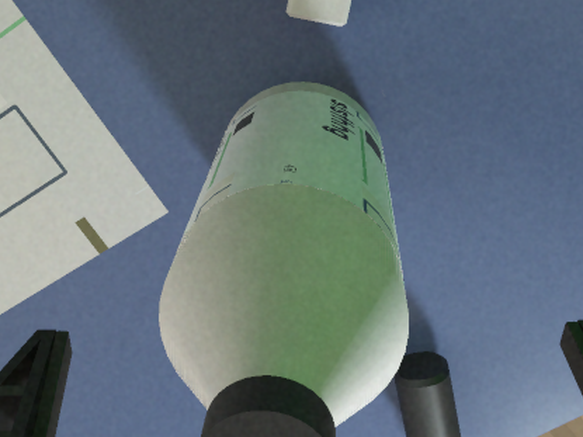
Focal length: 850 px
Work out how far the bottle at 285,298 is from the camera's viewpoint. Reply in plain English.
The depth is 8.2 inches.

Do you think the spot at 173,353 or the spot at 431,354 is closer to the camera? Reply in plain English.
The spot at 173,353, by the look of it.

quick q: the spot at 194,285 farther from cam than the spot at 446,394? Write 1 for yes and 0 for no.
0

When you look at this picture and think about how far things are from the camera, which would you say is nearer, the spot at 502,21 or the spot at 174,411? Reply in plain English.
Going with the spot at 502,21.

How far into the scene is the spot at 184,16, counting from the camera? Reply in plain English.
Roughly 13.5 inches from the viewpoint.

